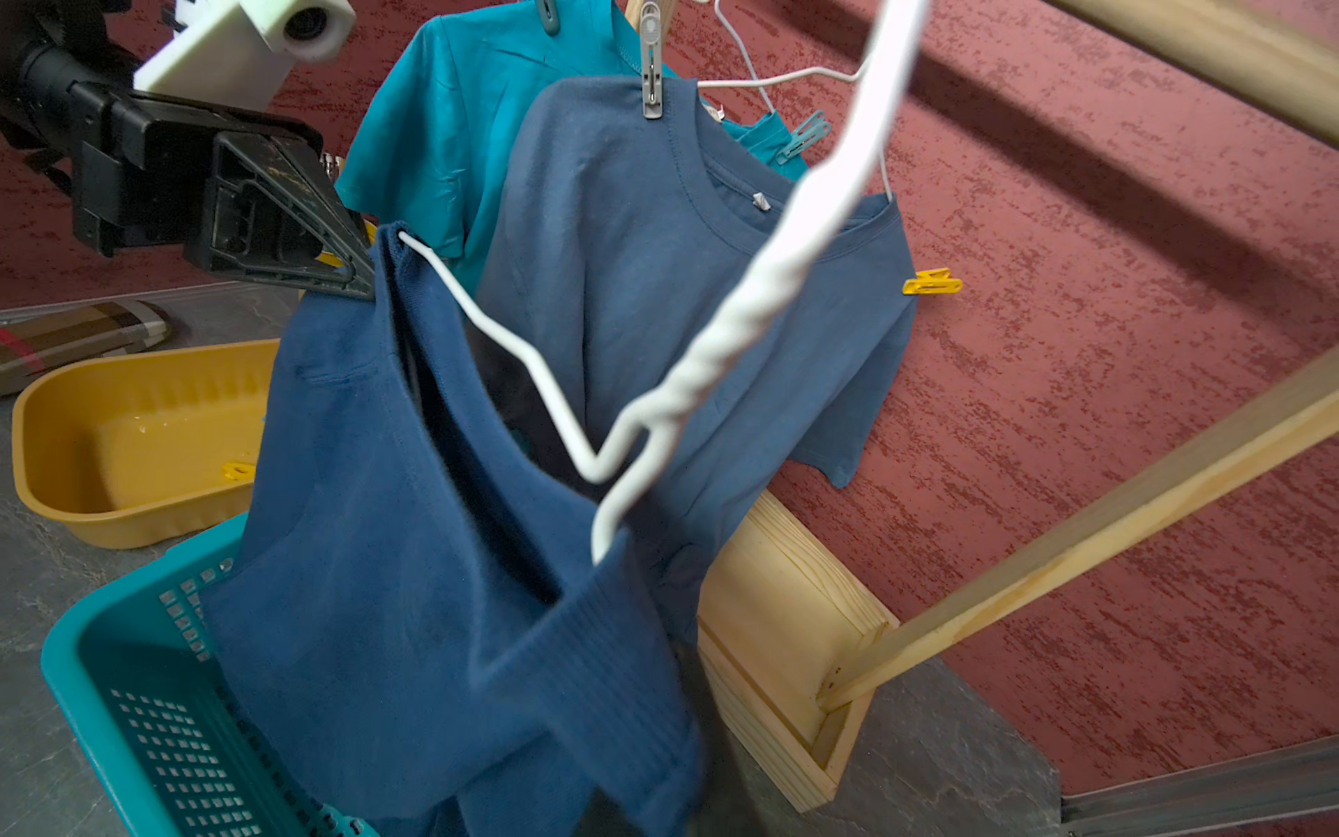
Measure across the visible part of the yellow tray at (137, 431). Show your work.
Physical size: about 16.7 cm
Edges: (140, 354), (160, 540)
Apparent size = sqrt((160 - 140)^2 + (540 - 354)^2) = 187 px
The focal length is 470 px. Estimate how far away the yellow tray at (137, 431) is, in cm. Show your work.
Distance from the camera = focal length * physical size / apparent size = 470 * 16.7 / 187 = 42.0 cm
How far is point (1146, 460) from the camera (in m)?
0.441
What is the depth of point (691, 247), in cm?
37.8
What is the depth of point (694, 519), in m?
0.531
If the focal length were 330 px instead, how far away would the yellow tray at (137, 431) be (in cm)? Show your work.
Distance from the camera = focal length * physical size / apparent size = 330 * 16.7 / 187 = 29.5 cm
